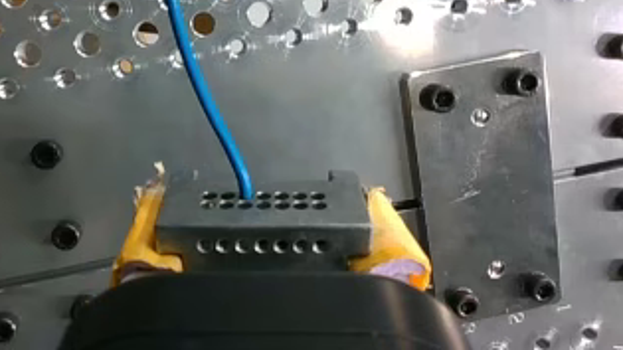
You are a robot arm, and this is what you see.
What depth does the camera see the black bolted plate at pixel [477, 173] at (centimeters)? about 22.1 cm
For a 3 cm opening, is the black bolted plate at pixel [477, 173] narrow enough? nope
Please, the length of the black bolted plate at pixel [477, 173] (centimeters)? about 9.9 cm
